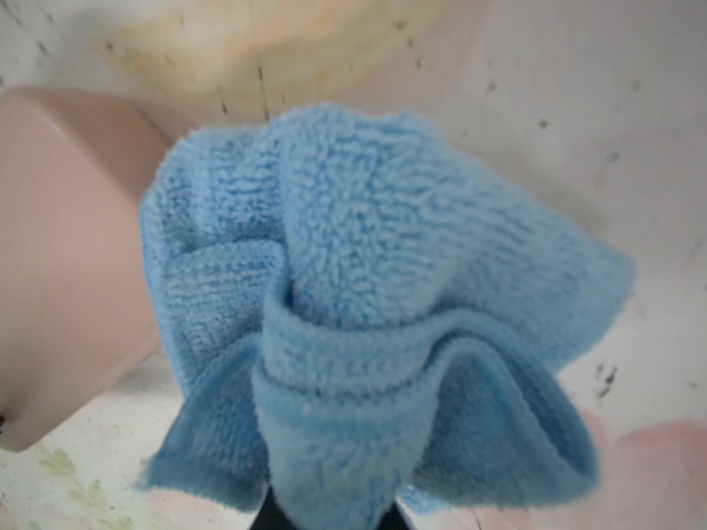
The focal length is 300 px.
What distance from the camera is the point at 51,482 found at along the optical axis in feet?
0.645

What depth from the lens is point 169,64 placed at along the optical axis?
8.2cm

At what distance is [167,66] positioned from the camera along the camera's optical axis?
0.082 metres

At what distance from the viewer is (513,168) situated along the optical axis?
87 mm

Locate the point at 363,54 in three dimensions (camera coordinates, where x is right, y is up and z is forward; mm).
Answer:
(2, 51, 78)

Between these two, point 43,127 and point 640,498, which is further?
point 640,498

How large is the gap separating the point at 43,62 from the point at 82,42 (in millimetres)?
17

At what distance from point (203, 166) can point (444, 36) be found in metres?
0.065

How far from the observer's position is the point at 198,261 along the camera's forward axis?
0.066 m

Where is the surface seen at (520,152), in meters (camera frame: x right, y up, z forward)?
(0.044, 0.028, 0.085)

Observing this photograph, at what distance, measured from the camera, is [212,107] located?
0.281ft

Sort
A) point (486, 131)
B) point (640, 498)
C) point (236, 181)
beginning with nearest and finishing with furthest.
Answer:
point (236, 181)
point (486, 131)
point (640, 498)

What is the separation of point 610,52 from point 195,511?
0.279 meters

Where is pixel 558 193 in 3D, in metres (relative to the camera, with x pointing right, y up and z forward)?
(0.056, 0.018, 0.089)

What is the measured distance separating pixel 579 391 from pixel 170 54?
17.0 cm

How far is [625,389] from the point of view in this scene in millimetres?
113

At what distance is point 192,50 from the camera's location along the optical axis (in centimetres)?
8.0

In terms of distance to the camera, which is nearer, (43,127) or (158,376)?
(43,127)

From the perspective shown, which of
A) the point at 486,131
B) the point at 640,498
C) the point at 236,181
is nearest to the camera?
the point at 236,181

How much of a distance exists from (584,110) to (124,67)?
128 mm

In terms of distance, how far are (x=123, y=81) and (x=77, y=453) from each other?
0.220 m

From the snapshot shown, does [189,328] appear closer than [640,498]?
Yes

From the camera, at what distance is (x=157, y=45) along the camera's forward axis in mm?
80
